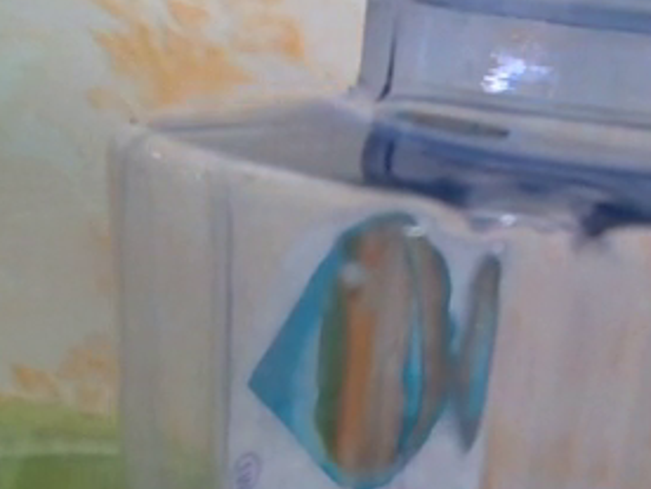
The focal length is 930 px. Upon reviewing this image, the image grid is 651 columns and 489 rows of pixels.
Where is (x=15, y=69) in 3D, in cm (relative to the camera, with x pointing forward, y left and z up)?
(22.7, 7.0, 3.9)

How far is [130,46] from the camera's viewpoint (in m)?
0.230

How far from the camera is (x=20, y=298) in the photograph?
25.7 cm

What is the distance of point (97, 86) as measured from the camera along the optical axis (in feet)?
0.765

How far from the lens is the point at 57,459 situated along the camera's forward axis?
0.894ft

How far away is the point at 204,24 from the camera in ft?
0.759

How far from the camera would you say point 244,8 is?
0.759 feet

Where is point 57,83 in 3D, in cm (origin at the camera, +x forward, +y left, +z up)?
(23.1, 6.2, 3.7)

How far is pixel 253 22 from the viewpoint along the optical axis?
233mm

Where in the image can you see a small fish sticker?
[369,353]

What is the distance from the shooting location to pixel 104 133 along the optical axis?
0.239 meters
